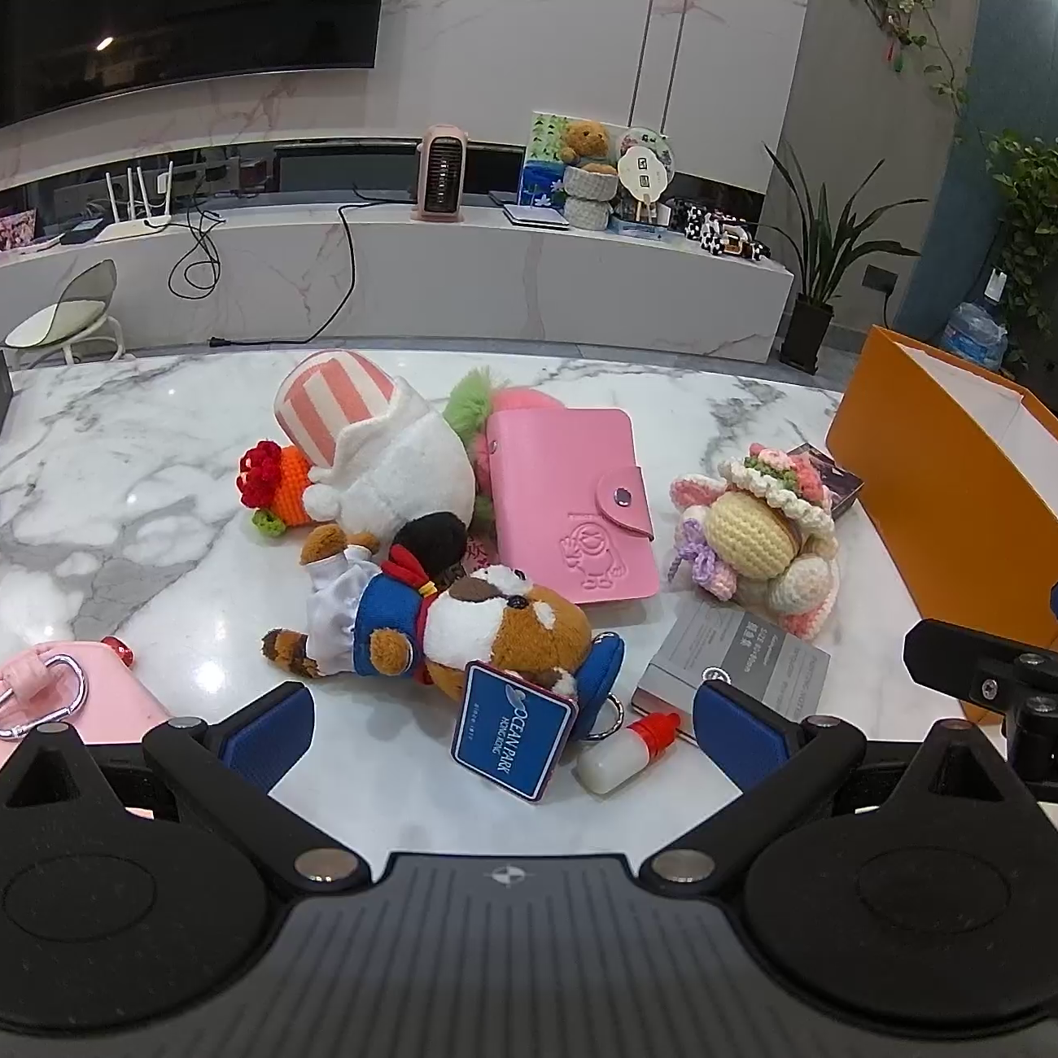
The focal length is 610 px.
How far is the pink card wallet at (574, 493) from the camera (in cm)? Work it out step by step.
Real span: about 7.7 cm
Edge pixels: (493, 504), (643, 484)
Span in pixels = sqrt((643 - 493)^2 + (504 - 484)^2) = 151 px
Depth = focal length * real span / span in pixels = 610 * 7.7 / 151 = 31.1 cm
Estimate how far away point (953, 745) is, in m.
0.076
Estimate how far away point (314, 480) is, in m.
0.278
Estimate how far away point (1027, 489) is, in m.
0.242
